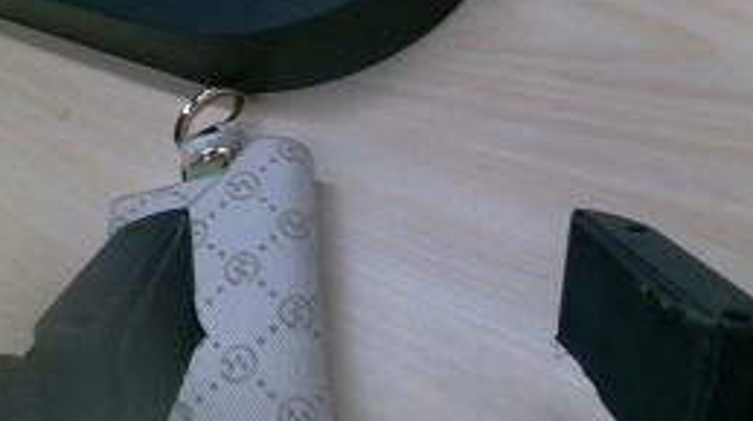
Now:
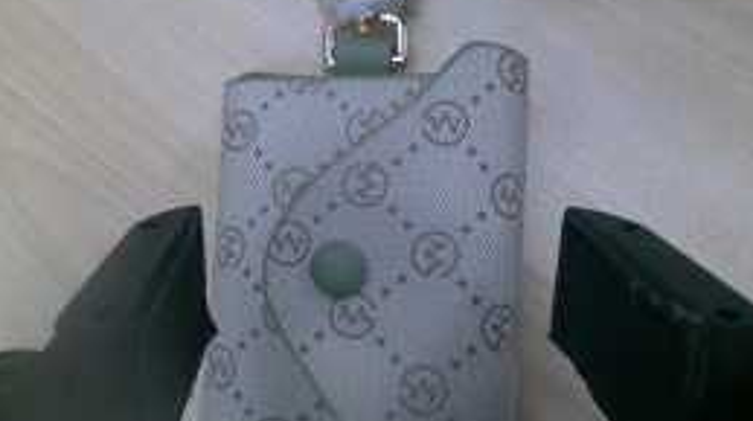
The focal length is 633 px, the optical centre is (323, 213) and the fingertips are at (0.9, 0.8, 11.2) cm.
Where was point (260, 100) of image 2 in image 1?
[130, 207]
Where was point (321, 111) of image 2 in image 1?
[169, 204]
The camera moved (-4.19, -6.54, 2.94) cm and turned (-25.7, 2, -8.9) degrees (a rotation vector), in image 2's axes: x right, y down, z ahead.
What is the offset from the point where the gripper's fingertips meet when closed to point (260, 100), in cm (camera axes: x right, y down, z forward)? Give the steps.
Match in image 1: (130, 207)
Lens distortion: small
Corrected for the turn = (130, 207) rotated by (25.7, -2, 8.9) degrees = (107, -138)
Disparity in y = -138 - 100 = -238 px
Pixels from centre = -138 - 213 = -351 px
Depth = (focal length * move down - pixels from centre * move ahead) / disparity = (633 * (-6.54) - (-351) * 2.94) / (-238) = (-4139.82 - (-1031.94)) / (-238) = -3107.88 / (-238) = 13.1 cm
Right of the camera = (x - centre x) * depth / focal length = (260 - 323) * 13.1 / 633 = -1.3 cm
Down from the camera = (y - centre y) * depth / focal length = (100 - 213) * 13.1 / 633 = -2.3 cm
Offset = (right, down, depth) - fingertips = (-1.3, -2.3, 13.1) - (0.9, 0.8, 11.2) = (-2.2, -3.1, 1.9) cm
Would closing now pinch that exact spot? no
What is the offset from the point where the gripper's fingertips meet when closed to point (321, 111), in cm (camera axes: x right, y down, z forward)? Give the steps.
Match in image 1: (169, 204)
Lens distortion: small
Corrected for the turn = (169, 204) rotated by (25.7, -2, 8.9) degrees = (152, -134)
Disparity in y = -134 - 111 = -245 px
Pixels from centre = -134 - 213 = -347 px
Depth = (focal length * move down - pixels from centre * move ahead) / disparity = (633 * (-6.54) - (-347) * 2.94) / (-245) = (-4139.82 - (-1020.18)) / (-245) = -3119.64 / (-245) = 12.7 cm
Right of the camera = (x - centre x) * depth / focal length = (321 - 323) * 12.7 / 633 = 0.0 cm
Down from the camera = (y - centre y) * depth / focal length = (111 - 213) * 12.7 / 633 = -2.0 cm
Offset = (right, down, depth) - fingertips = (0.0, -2.0, 12.7) - (0.9, 0.8, 11.2) = (-0.9, -2.8, 1.5) cm
Would closing now pinch that exact spot? no
